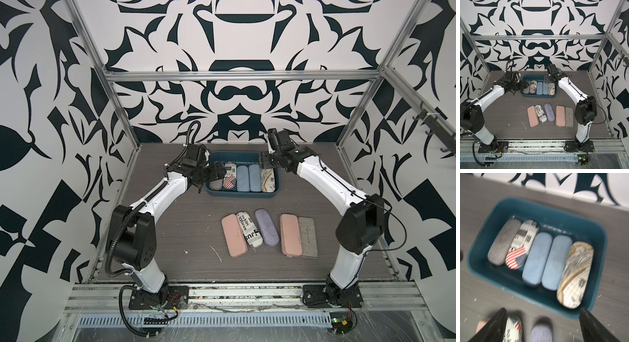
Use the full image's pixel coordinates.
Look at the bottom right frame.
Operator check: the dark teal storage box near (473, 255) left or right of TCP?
left

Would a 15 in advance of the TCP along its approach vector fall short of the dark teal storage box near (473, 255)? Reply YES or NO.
NO

